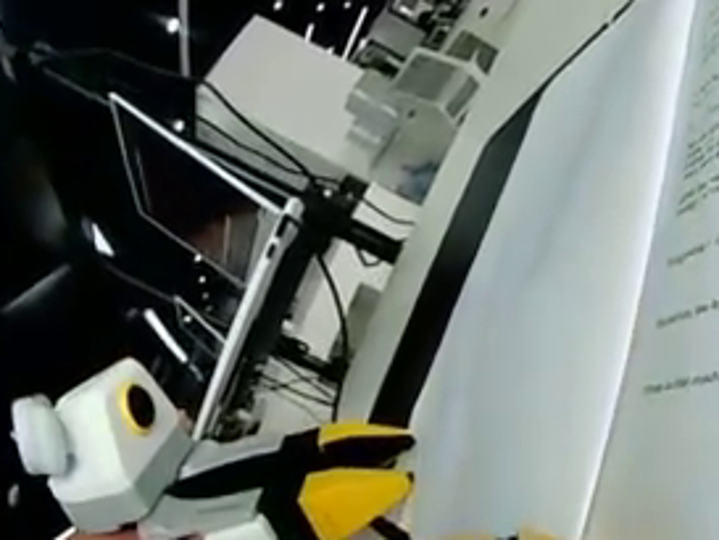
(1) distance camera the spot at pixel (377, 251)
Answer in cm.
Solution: The camera sees the spot at pixel (377, 251) at a depth of 75.8 cm.
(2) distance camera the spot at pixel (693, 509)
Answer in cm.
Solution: The camera sees the spot at pixel (693, 509) at a depth of 7.6 cm.
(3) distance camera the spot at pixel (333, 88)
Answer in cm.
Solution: The camera sees the spot at pixel (333, 88) at a depth of 462.1 cm.
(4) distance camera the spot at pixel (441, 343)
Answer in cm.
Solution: The camera sees the spot at pixel (441, 343) at a depth of 30.0 cm.
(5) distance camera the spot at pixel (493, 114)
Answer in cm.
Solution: The camera sees the spot at pixel (493, 114) at a depth of 52.1 cm.
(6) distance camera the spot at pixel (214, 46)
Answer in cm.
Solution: The camera sees the spot at pixel (214, 46) at a depth of 468.2 cm.
